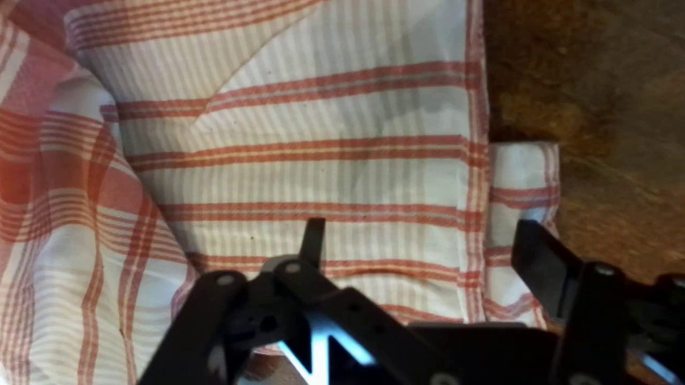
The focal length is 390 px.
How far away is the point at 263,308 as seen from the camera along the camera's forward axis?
0.367 feet

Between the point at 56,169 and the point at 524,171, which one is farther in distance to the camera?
the point at 56,169

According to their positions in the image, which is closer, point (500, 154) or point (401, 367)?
point (401, 367)

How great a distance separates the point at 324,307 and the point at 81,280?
0.176m

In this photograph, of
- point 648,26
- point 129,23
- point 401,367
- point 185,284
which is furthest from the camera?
point 185,284

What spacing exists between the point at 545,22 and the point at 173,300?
0.682ft

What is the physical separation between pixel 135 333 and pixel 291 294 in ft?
0.450

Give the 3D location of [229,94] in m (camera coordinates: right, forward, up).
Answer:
(-0.053, 0.178, 0.045)

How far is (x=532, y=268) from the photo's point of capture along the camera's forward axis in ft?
0.477

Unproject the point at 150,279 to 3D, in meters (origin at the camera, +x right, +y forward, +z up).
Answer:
(-0.097, 0.196, -0.043)

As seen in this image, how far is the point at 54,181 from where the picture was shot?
18.4 cm

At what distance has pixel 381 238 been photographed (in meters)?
0.177

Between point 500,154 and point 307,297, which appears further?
point 500,154

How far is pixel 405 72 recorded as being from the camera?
148mm

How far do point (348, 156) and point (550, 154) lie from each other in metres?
0.079

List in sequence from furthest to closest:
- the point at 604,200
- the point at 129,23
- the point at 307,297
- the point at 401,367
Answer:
the point at 129,23 → the point at 604,200 → the point at 307,297 → the point at 401,367

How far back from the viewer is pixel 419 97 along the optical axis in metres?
0.149

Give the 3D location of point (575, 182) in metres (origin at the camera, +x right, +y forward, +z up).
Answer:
(0.091, 0.156, 0.004)

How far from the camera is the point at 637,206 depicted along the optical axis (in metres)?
0.153

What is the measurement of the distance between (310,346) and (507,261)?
99mm

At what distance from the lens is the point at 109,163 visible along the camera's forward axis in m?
0.188

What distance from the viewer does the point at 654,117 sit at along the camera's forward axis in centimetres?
13.7
